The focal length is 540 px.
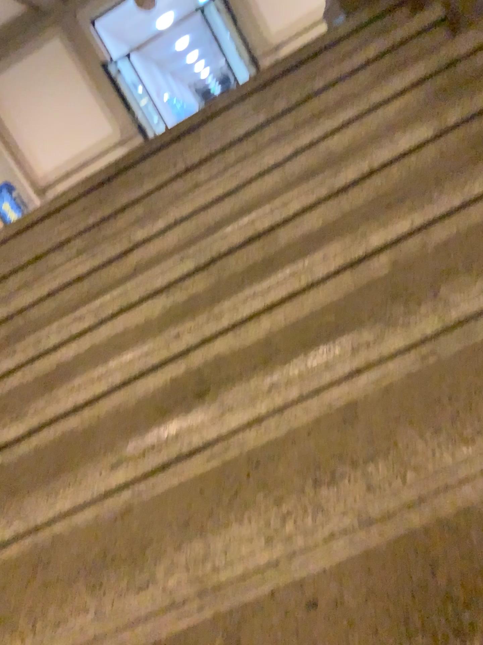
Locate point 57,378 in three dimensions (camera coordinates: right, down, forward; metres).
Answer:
(-0.66, 0.22, 1.94)

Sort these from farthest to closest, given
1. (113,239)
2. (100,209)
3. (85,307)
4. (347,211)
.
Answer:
1. (100,209)
2. (113,239)
3. (85,307)
4. (347,211)

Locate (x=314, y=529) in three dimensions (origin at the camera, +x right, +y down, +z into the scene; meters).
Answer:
(0.16, 0.46, 1.15)

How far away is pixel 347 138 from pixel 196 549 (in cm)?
155

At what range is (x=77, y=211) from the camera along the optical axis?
2.72 m

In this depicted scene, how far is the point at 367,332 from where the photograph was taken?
4.51ft

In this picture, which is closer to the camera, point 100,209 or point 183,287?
point 183,287

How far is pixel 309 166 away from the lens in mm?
1989

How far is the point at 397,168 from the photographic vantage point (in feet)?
5.90

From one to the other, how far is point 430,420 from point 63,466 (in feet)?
3.49

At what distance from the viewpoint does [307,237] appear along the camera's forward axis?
1781 millimetres

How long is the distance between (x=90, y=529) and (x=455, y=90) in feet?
6.09

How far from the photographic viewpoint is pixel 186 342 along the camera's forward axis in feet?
5.73

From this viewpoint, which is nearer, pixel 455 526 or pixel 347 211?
pixel 455 526

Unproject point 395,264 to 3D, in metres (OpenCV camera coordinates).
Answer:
(0.45, -0.15, 1.57)

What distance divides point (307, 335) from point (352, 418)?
0.98 feet

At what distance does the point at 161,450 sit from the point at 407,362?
72 centimetres

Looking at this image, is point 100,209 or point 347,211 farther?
point 100,209

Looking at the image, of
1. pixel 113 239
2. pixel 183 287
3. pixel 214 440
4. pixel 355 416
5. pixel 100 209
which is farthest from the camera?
pixel 100 209

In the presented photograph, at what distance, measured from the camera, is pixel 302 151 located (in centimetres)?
208

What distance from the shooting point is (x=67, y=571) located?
1.37 meters

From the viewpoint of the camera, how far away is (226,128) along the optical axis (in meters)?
2.53

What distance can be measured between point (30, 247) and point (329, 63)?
1.67m
